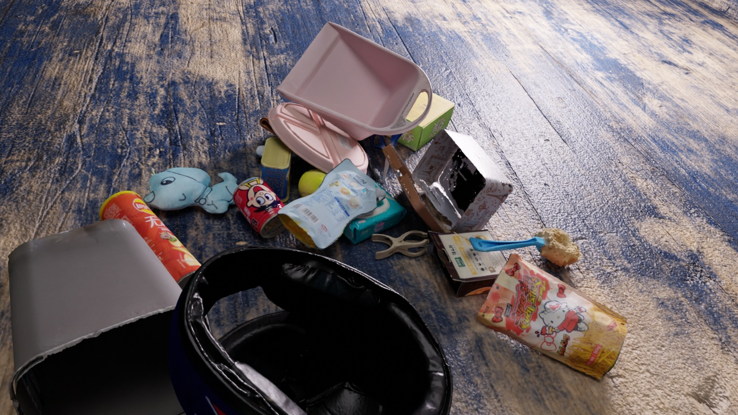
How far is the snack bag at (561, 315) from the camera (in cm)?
84.0
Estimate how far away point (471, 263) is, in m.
0.90
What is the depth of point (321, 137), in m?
1.05
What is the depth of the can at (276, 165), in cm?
99.7
